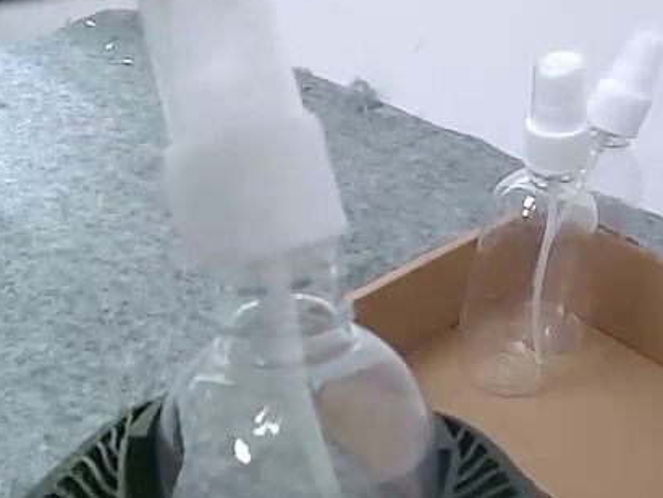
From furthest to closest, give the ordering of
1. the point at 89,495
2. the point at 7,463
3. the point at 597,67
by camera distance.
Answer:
the point at 597,67, the point at 7,463, the point at 89,495

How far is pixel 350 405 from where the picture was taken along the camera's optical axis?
0.099 metres

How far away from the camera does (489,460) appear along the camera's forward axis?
0.340 ft

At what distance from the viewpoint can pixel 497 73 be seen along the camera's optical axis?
57.0 centimetres

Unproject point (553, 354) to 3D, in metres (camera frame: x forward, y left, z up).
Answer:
(0.358, -0.107, -0.051)

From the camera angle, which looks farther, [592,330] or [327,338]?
[592,330]

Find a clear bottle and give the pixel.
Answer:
(285, 434)

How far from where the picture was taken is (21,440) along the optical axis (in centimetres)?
29.4

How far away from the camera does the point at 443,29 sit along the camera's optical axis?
0.583m

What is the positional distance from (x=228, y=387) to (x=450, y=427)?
3.7cm

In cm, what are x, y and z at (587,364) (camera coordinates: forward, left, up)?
(35.4, -12.2, -5.5)

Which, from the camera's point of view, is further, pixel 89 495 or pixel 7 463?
pixel 7 463

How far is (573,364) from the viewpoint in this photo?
0.354 meters

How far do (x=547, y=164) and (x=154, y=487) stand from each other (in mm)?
251

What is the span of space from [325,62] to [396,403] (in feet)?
1.980

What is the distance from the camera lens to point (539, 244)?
33.5cm

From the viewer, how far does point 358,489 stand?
101mm

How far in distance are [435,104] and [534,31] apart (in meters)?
0.107
